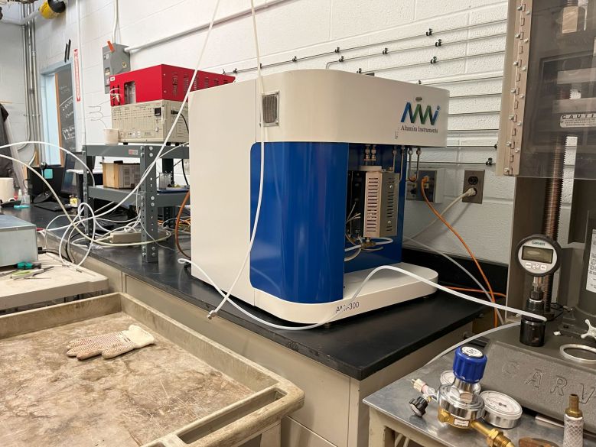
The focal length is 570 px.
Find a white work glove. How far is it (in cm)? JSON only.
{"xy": [109, 344], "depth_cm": 139.4}
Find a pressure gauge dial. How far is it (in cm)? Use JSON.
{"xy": [539, 255], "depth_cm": 104.6}
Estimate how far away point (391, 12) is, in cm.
169.6
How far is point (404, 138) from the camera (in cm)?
130.4
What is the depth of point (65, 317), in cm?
152.7
